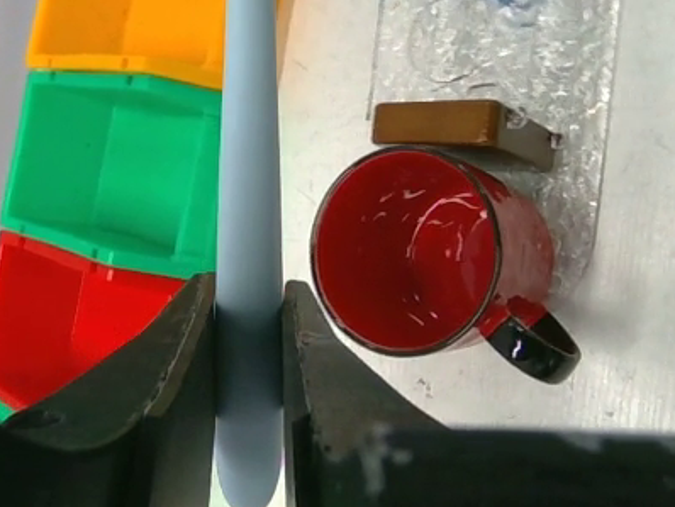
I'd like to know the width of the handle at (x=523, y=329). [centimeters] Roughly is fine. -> 4 cm.
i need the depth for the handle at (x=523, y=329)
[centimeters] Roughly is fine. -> 25 cm.
